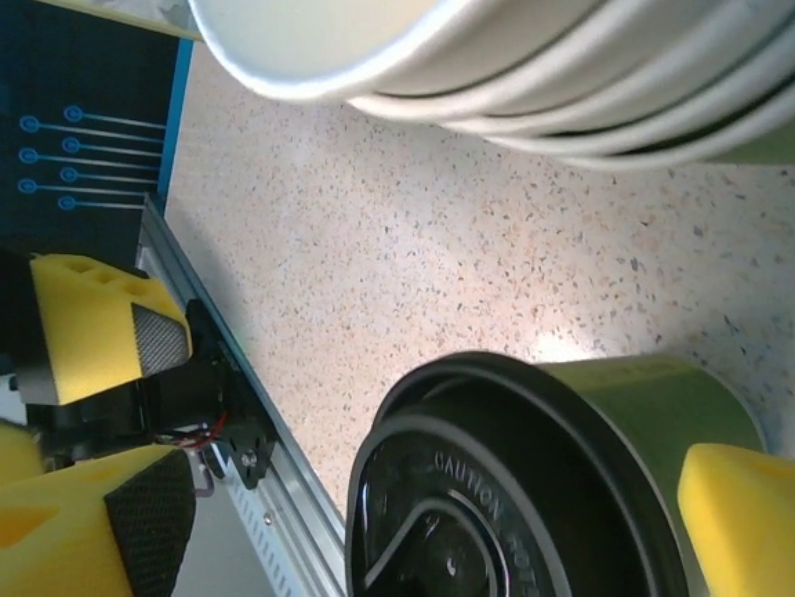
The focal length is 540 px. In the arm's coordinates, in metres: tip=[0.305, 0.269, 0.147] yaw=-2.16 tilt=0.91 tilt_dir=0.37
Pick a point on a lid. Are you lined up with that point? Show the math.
Lid: at (519, 500)
Spot straight below the gripper: (524, 439)
Gap right in the picture: about 0.004 m
Gap up in the picture: about -0.009 m
Picture right, in the arm's axes = (cos(yaw), sin(yaw)) = (cos(-2.16), sin(-2.16)) = (-0.556, -0.831)
Picture up, in the arm's axes = (-sin(yaw), cos(yaw)) = (0.831, -0.556)
Move = gap right * picture right + gap up * picture up = 0.004 * (-0.556, -0.831) + (-0.009) * (0.831, -0.556) = (-0.010, 0.002) m
New position = tip + move = (0.305, 0.269) + (-0.010, 0.002) = (0.295, 0.271) m
Length of the move = sqrt((-0.010)^2 + 0.002^2) = 0.010 m
Lined up (within 0.02 m)? 0.010 < 0.02, so yes
